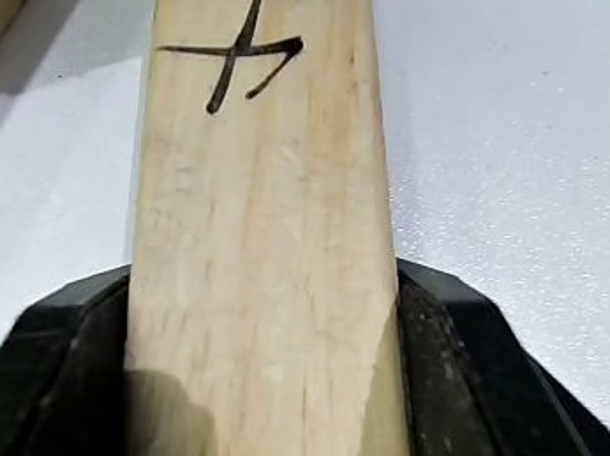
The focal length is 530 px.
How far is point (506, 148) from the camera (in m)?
0.117
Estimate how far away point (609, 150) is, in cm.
11.7
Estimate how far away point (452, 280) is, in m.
0.083
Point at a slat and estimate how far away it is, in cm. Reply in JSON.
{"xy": [268, 435], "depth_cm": 7.7}
